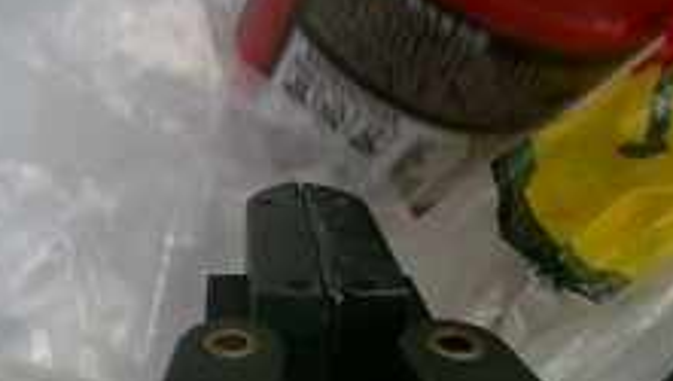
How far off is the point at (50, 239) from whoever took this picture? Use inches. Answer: About 4.5 inches.
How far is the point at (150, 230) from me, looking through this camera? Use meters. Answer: About 0.122 meters.
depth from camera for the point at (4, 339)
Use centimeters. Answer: About 10.1 centimeters.
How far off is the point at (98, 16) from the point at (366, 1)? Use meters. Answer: About 0.076 meters.
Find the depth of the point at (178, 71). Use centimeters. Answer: About 13.6 centimeters.
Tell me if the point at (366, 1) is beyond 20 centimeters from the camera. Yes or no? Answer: No.
